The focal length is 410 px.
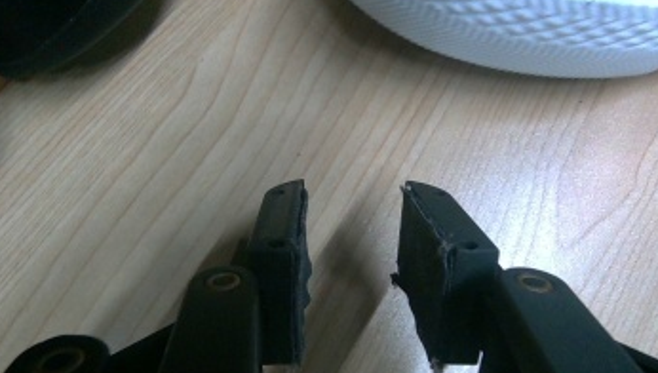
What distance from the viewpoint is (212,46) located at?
14.2 cm

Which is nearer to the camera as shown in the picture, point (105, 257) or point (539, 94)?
point (105, 257)

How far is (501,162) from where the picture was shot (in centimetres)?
13.5

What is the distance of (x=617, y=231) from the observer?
129mm

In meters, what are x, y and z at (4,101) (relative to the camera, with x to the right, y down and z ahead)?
(-0.106, -0.028, 0.132)

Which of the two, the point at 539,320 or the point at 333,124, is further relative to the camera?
the point at 333,124

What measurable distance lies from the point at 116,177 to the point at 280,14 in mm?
79

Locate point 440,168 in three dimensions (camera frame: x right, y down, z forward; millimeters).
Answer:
(35, -6, 133)

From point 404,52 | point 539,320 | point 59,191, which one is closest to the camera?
point 539,320

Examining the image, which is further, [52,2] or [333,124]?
[333,124]

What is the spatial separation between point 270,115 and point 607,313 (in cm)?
11.8

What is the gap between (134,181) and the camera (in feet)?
0.414

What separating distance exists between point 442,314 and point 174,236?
8.2 centimetres

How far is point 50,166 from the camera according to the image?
0.126 m

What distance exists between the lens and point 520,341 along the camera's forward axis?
6.1cm

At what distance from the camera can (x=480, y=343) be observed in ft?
0.254

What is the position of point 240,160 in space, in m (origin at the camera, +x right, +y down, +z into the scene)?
(-0.028, -0.008, 0.130)

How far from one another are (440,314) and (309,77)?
0.093m

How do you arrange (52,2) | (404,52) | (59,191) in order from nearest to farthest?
1. (52,2)
2. (59,191)
3. (404,52)

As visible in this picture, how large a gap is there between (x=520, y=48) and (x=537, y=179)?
4.1 cm

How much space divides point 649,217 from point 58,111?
0.629 feet

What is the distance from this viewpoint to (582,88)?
0.474ft

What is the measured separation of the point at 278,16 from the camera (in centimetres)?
14.7
